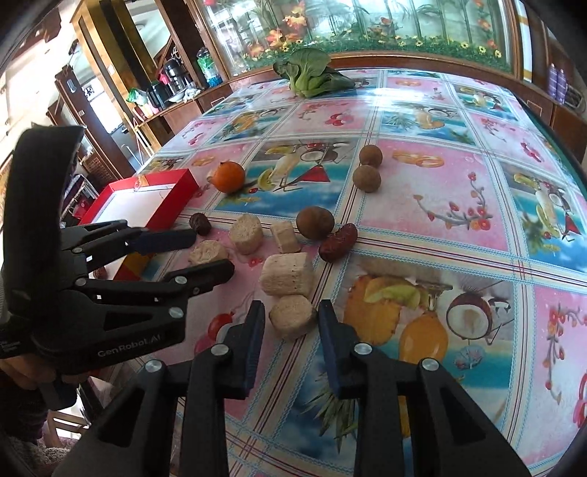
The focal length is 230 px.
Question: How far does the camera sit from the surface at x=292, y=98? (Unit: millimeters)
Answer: 383 mm

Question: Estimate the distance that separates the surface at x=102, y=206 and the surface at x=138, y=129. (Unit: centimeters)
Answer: 187.1 cm

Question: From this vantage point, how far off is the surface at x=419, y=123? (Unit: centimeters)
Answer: 21.9 cm

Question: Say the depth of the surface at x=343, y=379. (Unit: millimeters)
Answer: 67 mm

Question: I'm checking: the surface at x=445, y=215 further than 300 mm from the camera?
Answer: no

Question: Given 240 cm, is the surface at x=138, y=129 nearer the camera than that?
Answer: yes

